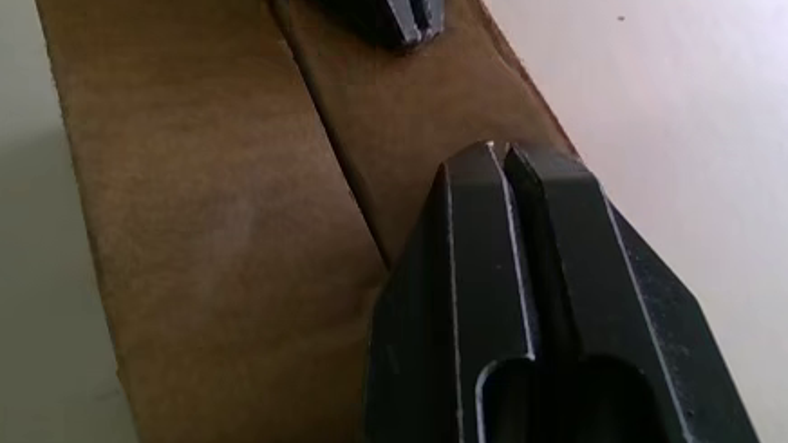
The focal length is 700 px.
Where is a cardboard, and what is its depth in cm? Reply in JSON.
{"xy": [239, 261], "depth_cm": 8.9}
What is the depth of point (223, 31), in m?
0.107
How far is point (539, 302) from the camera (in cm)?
6.9
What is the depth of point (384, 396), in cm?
6.5
